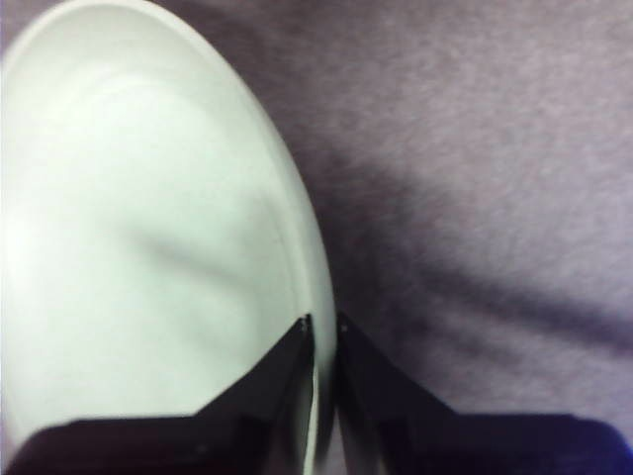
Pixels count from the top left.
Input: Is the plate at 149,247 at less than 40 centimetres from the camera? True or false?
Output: True.
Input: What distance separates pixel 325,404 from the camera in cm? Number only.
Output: 11.4
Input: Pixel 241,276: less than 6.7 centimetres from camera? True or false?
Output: False.
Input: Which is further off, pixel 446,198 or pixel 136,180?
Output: pixel 136,180
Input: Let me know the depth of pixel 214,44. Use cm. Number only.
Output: 15.5
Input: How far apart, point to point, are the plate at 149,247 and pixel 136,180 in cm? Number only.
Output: 2.6
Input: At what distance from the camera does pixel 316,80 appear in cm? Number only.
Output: 14.1
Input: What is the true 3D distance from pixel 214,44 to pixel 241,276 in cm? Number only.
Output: 8.1
